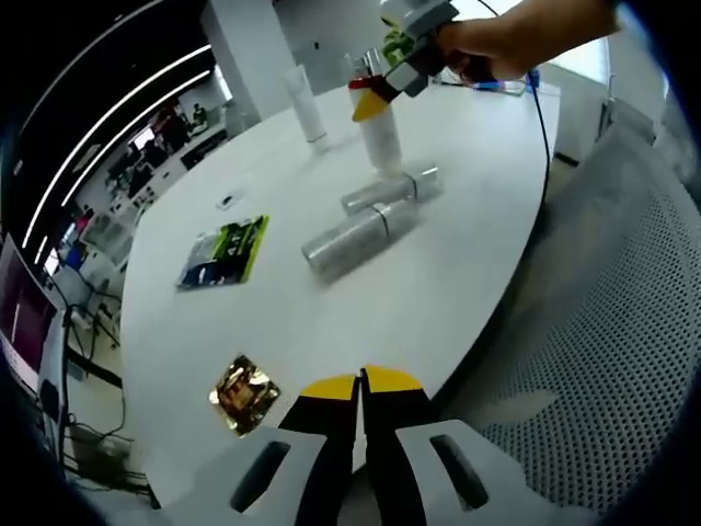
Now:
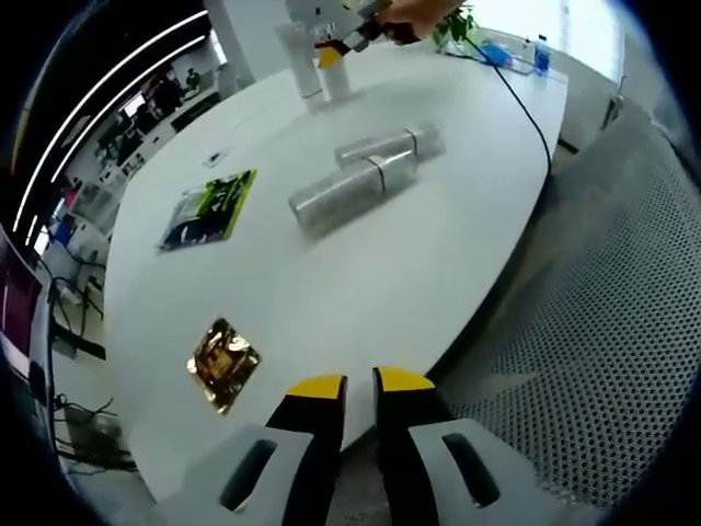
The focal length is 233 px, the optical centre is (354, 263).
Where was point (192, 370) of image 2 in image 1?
[214, 401]
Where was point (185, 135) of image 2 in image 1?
[195, 175]
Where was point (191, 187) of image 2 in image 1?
[206, 230]
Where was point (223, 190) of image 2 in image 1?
[238, 234]
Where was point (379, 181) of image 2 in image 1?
[383, 227]
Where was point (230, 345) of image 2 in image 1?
[251, 379]
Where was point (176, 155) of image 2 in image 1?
[188, 195]
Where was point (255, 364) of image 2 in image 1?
[275, 396]
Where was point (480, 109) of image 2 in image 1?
[475, 141]
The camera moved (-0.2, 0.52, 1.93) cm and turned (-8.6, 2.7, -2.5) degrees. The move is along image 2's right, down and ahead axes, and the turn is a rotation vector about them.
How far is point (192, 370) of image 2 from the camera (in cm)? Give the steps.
In image 1: (214, 401)
Lens distortion: too large to triangulate
Depth ≈ 15.3 cm
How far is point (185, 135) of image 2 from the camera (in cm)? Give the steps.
In image 1: (195, 175)
Lens distortion: too large to triangulate
Depth ≈ 58.2 cm
